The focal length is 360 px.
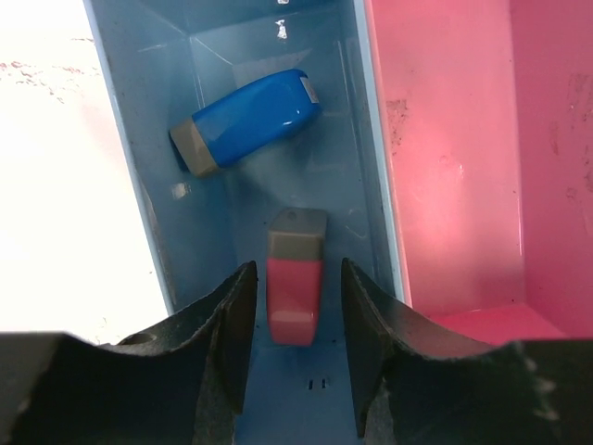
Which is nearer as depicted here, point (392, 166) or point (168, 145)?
point (168, 145)

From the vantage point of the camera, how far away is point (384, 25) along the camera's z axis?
0.157 meters

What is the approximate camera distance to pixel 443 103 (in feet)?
0.535

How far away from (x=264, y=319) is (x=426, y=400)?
13.9 centimetres

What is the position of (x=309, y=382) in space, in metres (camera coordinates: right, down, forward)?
(0.004, 0.068, 0.156)

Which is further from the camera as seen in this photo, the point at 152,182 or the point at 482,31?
the point at 482,31

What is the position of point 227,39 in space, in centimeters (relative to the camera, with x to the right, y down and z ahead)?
(-3.3, -8.3, 16.2)

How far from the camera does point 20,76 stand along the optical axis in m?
0.170

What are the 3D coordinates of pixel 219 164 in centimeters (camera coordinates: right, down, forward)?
(-3.0, -2.2, 13.3)

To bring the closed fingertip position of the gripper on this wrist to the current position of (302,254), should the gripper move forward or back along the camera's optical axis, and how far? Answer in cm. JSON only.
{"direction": "back", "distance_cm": 1.9}

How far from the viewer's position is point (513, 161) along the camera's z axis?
0.168m

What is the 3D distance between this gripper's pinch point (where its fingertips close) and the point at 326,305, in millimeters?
46

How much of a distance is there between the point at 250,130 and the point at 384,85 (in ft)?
0.234

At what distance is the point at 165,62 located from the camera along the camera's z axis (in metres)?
0.137

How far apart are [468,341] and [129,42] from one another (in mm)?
128

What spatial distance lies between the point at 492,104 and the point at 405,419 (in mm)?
150

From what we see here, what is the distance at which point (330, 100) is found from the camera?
0.541ft

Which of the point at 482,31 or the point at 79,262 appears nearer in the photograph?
the point at 482,31

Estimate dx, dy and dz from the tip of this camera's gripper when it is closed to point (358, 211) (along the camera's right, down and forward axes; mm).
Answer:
(29, -24, 25)

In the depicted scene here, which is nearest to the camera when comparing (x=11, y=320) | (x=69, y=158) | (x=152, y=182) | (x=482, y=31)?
(x=152, y=182)

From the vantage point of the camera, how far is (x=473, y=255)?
7.01 inches

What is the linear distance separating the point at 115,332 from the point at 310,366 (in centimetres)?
11.1

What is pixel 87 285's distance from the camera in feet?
0.630

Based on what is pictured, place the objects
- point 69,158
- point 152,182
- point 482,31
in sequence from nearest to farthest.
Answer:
point 152,182 → point 482,31 → point 69,158

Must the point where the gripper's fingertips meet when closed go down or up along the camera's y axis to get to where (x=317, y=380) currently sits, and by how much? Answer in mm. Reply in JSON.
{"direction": "down", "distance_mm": 49}

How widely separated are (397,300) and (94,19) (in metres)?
0.115

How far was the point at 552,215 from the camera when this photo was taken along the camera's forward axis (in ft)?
0.515
